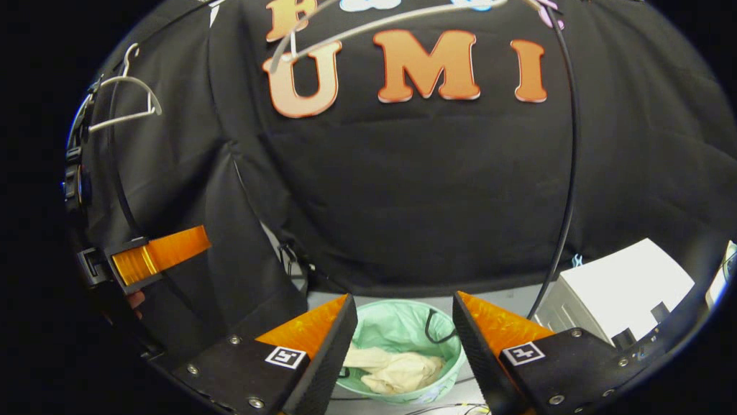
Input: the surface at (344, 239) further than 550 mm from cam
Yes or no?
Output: yes
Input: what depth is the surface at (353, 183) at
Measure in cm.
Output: 93.0 cm
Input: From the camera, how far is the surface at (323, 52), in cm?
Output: 65.2 cm
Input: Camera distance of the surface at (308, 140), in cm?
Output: 85.4 cm
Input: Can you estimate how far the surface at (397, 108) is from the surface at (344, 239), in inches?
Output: 27.5 in
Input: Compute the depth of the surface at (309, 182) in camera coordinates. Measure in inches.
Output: 37.0 in
